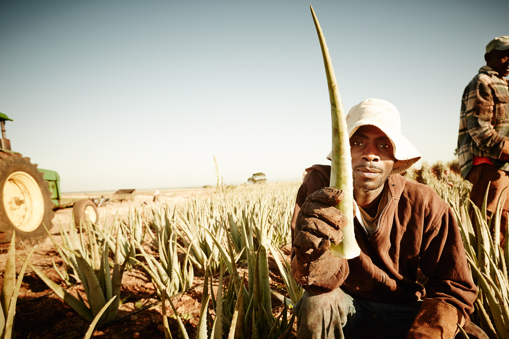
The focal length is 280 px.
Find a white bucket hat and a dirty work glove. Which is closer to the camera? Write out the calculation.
White bucket hat: at (386, 125), depth ≈ 90.7 cm
Dirty work glove: at (318, 236), depth ≈ 68.3 cm
Comparison: 68.3 < 90.7
Answer: dirty work glove
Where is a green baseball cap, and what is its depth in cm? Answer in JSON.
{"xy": [505, 44], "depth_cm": 161.6}
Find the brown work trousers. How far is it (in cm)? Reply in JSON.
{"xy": [508, 197], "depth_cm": 167.6}
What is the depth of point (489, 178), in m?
1.67
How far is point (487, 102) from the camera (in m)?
1.63
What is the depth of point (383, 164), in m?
0.92
